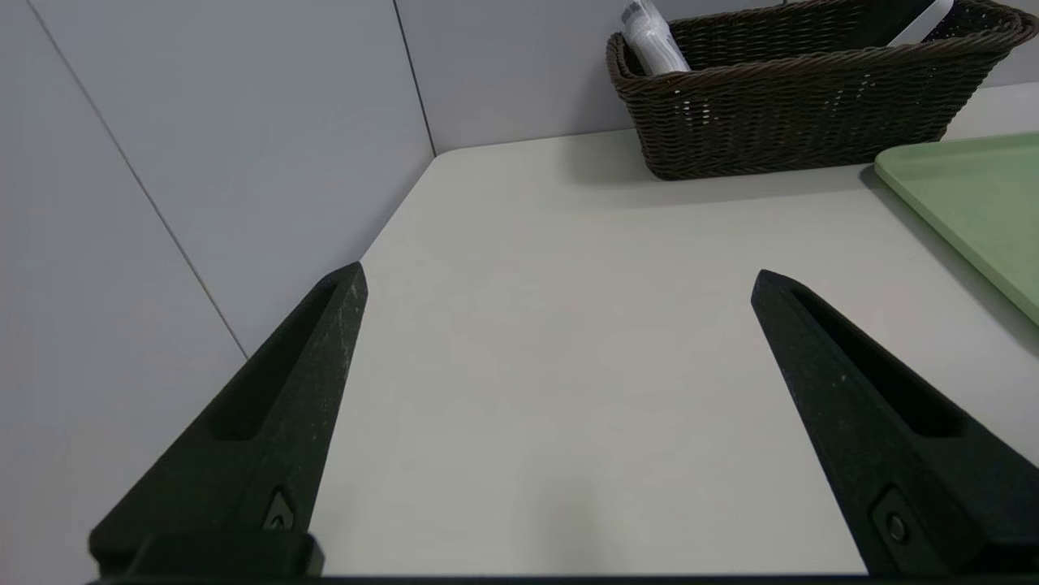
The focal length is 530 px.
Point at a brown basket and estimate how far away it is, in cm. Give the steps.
Pixel: (804, 114)
Endpoints: (615, 90), (976, 90)
Apparent size = 976 − 615 = 361 px
Physical size ≈ 26.9 cm
Depth = focal length × physical size ÷ apparent size = 530 × 26.9 ÷ 361 = 39.5 cm
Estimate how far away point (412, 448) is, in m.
0.270
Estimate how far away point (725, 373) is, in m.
0.275
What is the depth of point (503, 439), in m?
0.264
